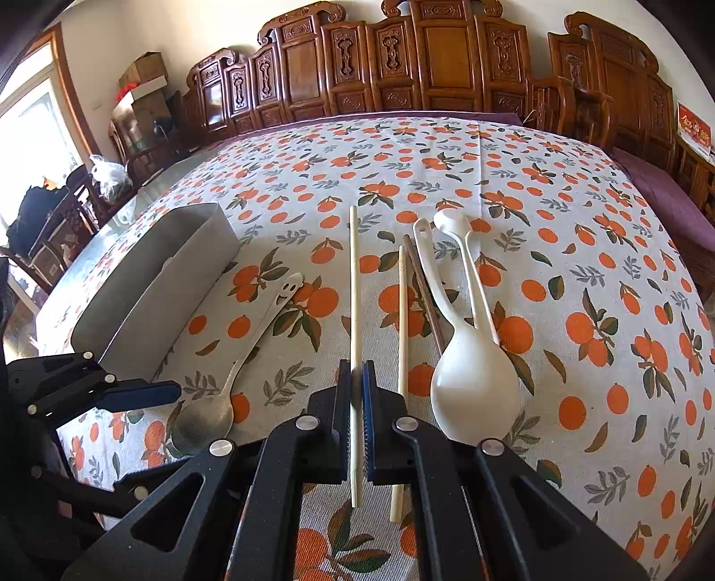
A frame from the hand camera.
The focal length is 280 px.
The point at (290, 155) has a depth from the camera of 44.9 centimeters.
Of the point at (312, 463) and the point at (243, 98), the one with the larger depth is the point at (243, 98).
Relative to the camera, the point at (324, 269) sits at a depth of 22.6 centimeters.
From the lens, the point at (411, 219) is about 24.9 centimeters away.
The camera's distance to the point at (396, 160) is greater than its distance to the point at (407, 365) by 18.9 centimeters.
